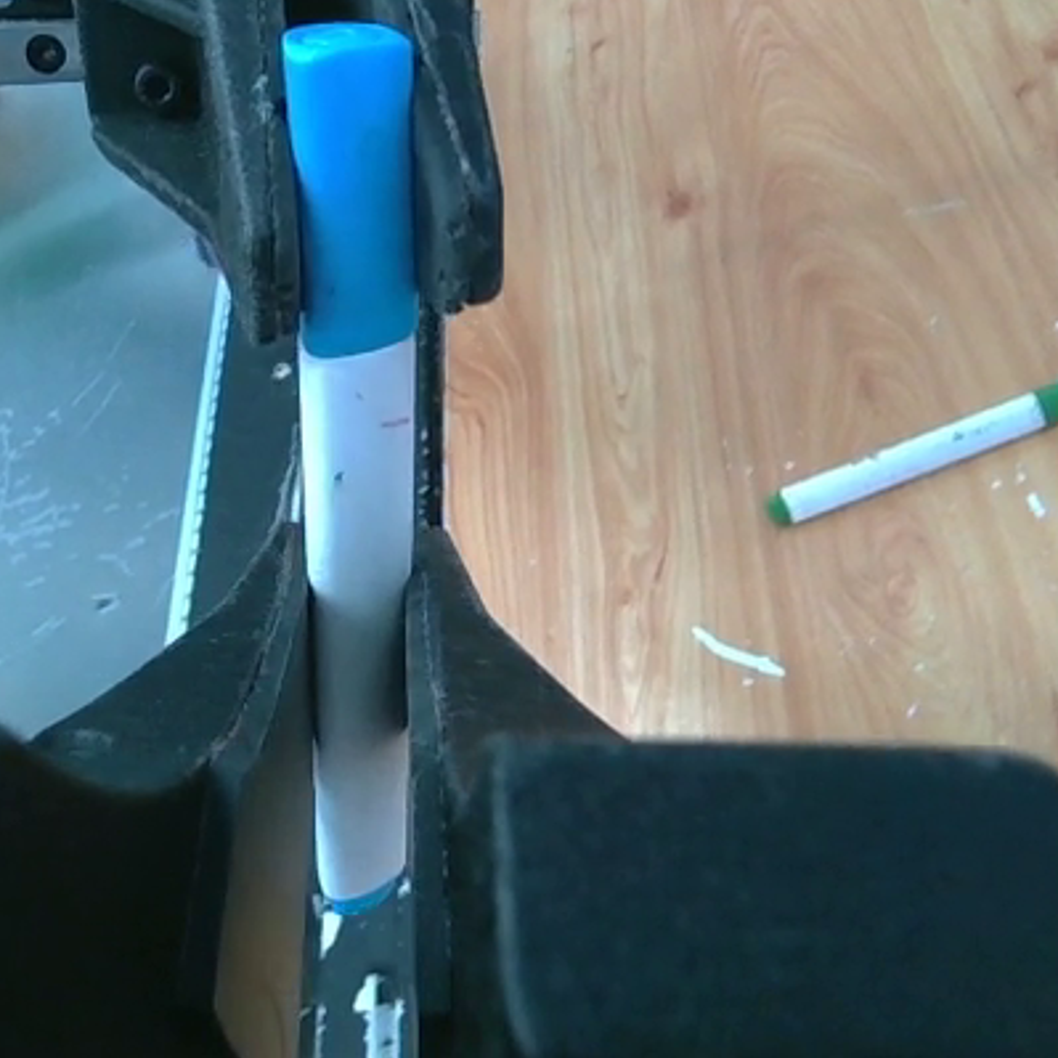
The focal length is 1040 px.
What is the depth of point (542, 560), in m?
0.402
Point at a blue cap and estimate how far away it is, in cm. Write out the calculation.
Location: (346, 70)
Edges: (347, 24), (354, 353)
Size in pixels = sqrt((354 - 347)^2 + (353 - 24)^2) = 329 px
True size ≈ 3.1 cm
Distance = focal length * true size / size in pixels = 1040 * 3.1 / 329 = 9.8 cm
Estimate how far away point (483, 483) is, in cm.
43.4
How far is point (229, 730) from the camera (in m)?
0.078
